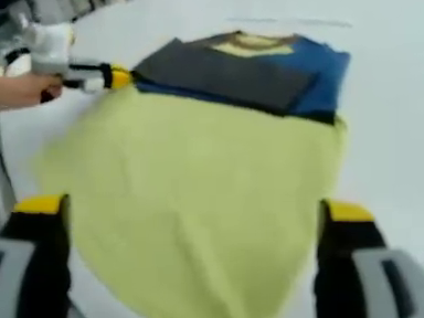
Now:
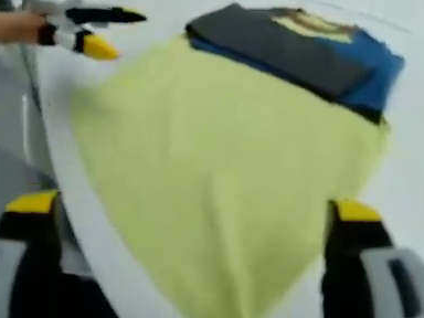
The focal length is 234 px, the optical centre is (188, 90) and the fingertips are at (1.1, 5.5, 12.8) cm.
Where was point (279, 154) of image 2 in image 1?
[238, 179]
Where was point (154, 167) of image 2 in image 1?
[121, 214]
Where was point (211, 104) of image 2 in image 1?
[164, 144]
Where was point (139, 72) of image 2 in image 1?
[92, 125]
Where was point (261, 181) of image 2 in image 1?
[225, 209]
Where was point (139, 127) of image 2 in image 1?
[100, 180]
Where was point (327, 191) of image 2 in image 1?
[291, 205]
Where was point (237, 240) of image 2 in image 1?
[218, 267]
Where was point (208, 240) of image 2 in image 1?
[189, 274]
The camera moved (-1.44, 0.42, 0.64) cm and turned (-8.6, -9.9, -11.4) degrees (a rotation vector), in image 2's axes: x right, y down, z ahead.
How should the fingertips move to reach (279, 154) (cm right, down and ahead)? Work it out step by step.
Same point in image 1: (238, 179)
Lens distortion: too large to triangulate
Depth ≈ 18.0 cm
Right of the camera ≈ 7.6 cm
Down from the camera ≈ 5.4 cm
Offset = (right, down, depth) − fingertips = (7.6, 5.4, 18.0) − (1.1, 5.5, 12.8) = (6.5, -0.1, 5.2) cm
Is that point where the fingertips would close? no
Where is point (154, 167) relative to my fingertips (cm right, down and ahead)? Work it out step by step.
Same point in image 1: (121, 214)
Lens distortion: too large to triangulate
Depth ≈ 20.7 cm
Right of the camera ≈ -3.2 cm
Down from the camera ≈ 7.2 cm
Offset = (right, down, depth) − fingertips = (-3.2, 7.2, 20.7) − (1.1, 5.5, 12.8) = (-4.3, 1.7, 7.9) cm
Is that point where the fingertips would close? no
